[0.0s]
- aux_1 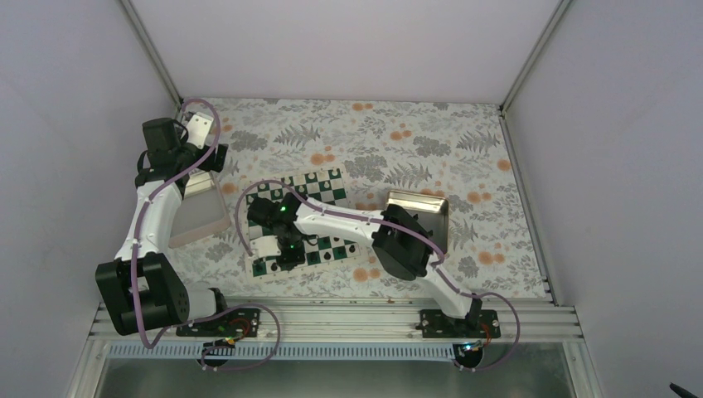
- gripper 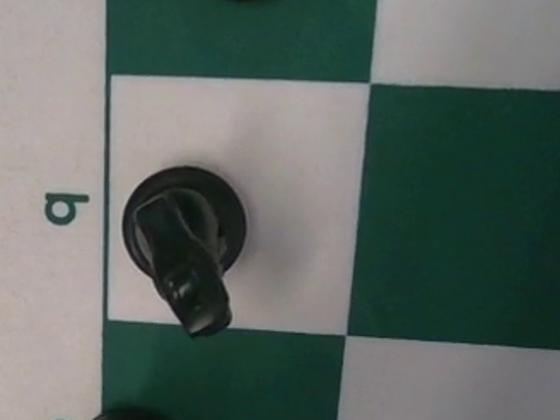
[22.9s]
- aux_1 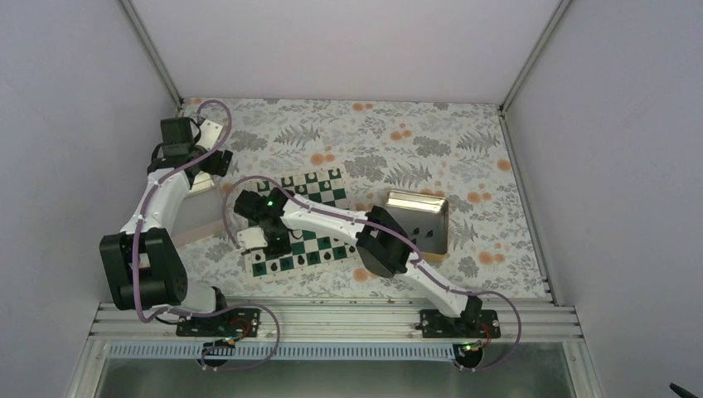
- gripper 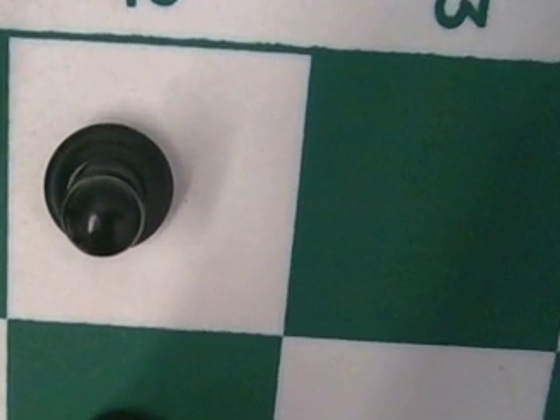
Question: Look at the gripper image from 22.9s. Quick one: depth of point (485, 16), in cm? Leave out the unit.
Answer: 9.9

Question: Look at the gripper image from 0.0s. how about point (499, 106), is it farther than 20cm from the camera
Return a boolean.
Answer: false

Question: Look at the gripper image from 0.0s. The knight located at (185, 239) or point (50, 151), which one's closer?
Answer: knight located at (185, 239)

